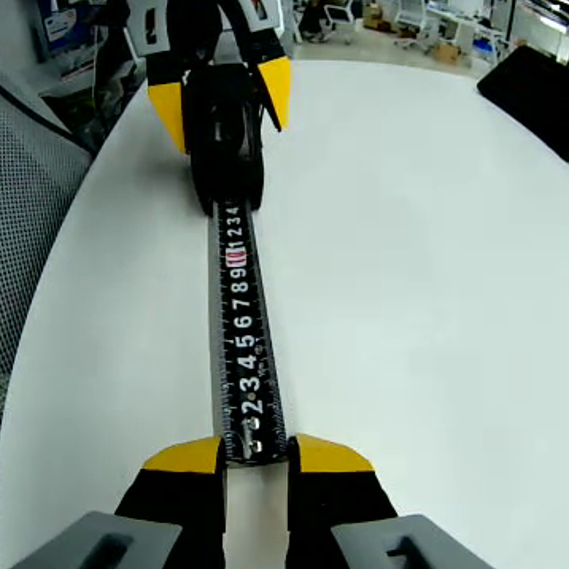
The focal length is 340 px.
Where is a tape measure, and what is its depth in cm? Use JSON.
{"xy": [248, 383], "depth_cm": 13.2}
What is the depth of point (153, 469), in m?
0.07
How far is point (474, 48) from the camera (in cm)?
288.2
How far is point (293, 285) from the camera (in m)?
0.18
